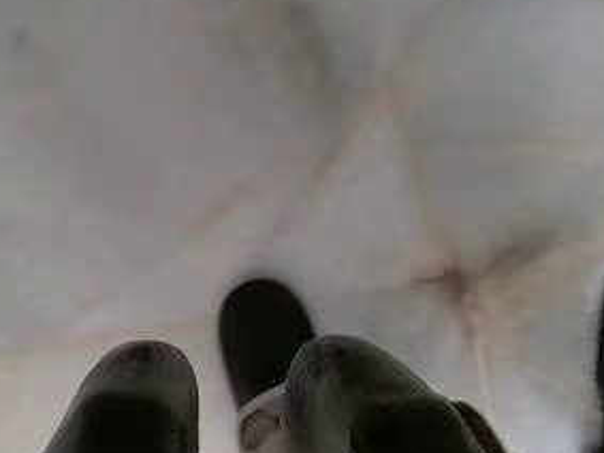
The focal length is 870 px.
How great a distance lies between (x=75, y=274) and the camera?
657mm

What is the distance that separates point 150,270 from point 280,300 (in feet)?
0.34

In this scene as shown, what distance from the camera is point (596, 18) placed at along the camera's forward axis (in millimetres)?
680

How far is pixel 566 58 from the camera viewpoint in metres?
0.68

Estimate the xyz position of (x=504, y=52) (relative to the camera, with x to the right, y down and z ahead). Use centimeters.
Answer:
(14.5, -12.6, 67.5)

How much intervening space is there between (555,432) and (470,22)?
12.18 inches

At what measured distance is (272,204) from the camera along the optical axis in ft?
2.18

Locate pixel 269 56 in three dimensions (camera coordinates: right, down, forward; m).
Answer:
(-0.026, -0.126, 0.668)

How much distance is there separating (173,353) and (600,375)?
62.3 cm

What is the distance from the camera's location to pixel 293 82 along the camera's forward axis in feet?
2.19

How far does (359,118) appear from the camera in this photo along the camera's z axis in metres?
0.67

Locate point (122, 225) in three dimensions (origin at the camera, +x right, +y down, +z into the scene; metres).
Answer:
(-0.138, -0.001, 0.659)

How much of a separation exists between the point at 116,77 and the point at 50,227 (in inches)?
4.93

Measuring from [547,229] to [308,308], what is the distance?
7.23 inches

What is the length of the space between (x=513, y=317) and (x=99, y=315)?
1.022ft

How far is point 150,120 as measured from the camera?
662 mm

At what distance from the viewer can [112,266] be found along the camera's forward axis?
65.8 centimetres

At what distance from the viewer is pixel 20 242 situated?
2.155ft
